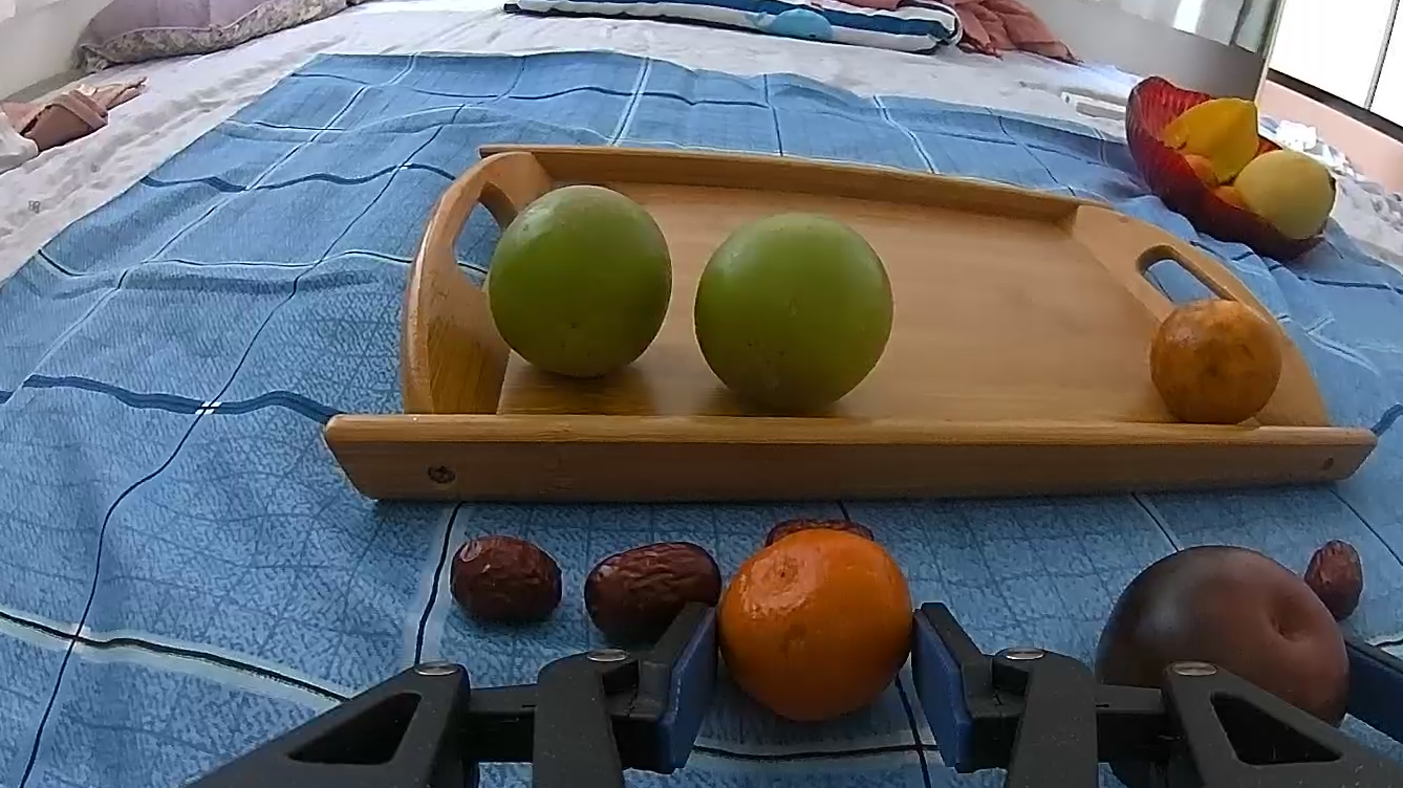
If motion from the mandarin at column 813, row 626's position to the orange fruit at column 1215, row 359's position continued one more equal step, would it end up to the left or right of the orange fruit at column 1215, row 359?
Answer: Right
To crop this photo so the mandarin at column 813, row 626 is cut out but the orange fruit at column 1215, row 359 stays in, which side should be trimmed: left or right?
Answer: Left
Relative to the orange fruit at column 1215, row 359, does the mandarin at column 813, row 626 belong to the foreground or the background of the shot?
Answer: The foreground
